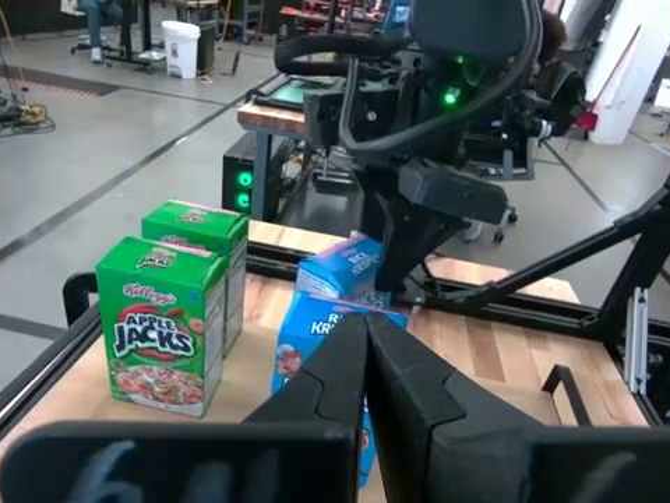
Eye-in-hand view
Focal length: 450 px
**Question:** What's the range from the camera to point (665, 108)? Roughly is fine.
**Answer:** Roughly 5.13 meters from the viewpoint.

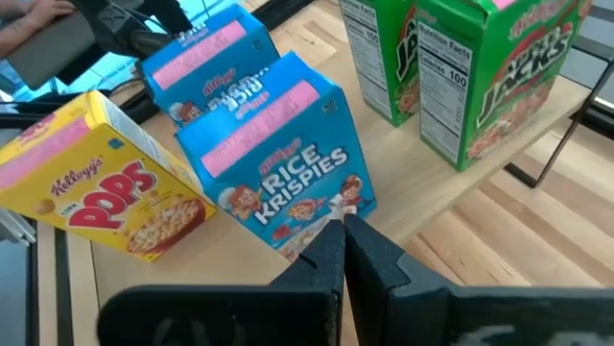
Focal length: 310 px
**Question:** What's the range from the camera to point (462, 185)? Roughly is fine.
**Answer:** Roughly 0.22 meters from the viewpoint.

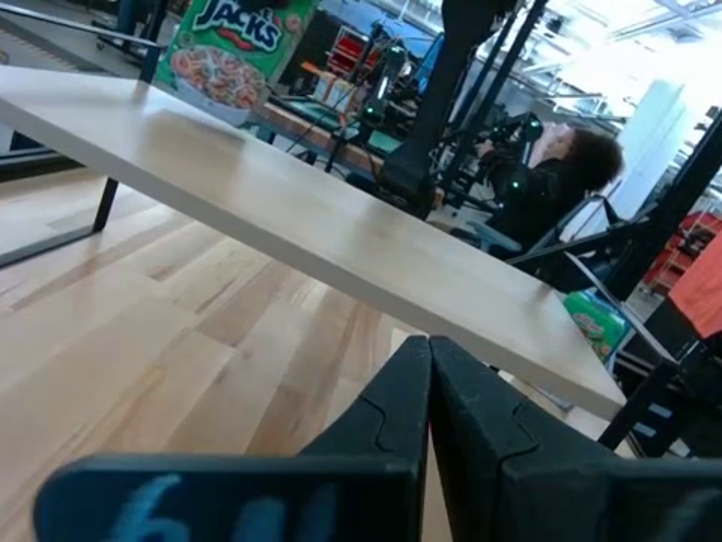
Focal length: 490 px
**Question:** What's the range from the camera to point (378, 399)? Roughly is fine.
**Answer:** Roughly 0.07 meters from the viewpoint.

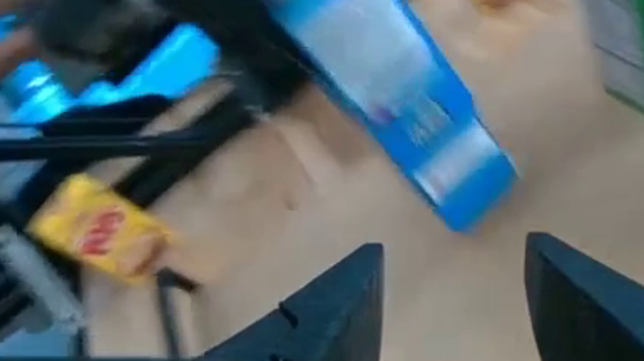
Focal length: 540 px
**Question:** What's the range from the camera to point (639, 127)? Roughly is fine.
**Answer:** Roughly 0.27 meters from the viewpoint.

